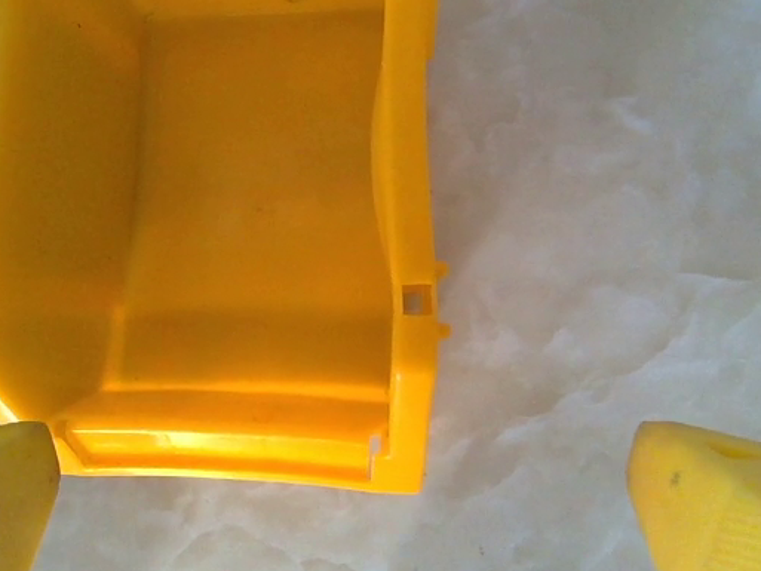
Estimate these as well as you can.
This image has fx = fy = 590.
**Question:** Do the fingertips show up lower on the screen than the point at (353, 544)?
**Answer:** no

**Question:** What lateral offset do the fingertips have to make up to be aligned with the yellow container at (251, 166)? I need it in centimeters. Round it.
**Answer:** left by 3

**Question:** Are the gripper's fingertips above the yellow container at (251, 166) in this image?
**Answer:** no

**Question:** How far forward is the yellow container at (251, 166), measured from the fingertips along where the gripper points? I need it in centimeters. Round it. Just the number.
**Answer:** 14

